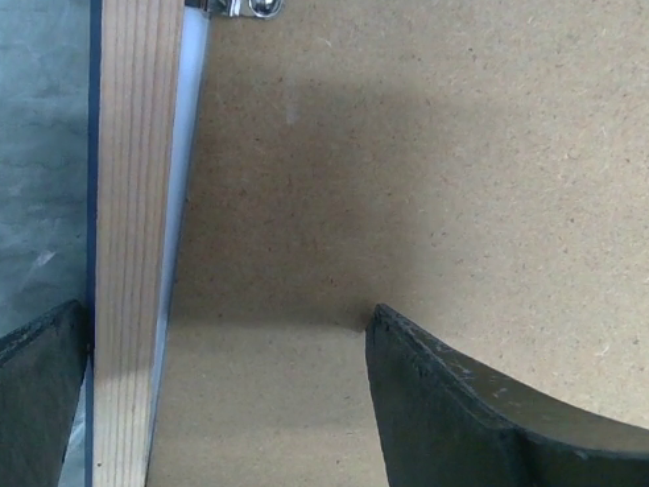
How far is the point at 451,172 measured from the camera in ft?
0.526

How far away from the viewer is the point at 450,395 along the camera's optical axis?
90mm

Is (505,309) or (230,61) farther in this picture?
(505,309)

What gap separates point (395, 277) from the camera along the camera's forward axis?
0.172m

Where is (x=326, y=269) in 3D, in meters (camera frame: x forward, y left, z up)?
(0.164, 0.000, -0.008)

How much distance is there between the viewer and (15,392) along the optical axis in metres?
0.095

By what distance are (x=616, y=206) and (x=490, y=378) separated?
0.342 ft

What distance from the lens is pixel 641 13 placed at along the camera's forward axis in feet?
0.506

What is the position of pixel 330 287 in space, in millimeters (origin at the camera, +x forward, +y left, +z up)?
(167, -1, -13)

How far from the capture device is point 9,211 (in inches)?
4.88

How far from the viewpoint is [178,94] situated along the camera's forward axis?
0.123 m

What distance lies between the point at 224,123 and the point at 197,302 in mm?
52

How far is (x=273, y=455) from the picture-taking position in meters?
0.193

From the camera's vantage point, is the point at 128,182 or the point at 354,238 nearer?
the point at 128,182

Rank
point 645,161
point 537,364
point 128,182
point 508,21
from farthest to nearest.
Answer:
point 537,364 → point 645,161 → point 508,21 → point 128,182

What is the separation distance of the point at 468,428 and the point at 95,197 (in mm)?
87

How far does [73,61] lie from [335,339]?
0.107 meters

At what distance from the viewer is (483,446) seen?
0.255 feet

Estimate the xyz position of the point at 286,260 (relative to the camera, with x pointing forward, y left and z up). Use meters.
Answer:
(0.160, 0.011, -0.005)

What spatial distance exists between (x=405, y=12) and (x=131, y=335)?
0.103m

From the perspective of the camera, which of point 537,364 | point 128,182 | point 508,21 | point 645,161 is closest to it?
point 128,182

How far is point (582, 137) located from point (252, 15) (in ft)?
0.319

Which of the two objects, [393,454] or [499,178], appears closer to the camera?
[393,454]
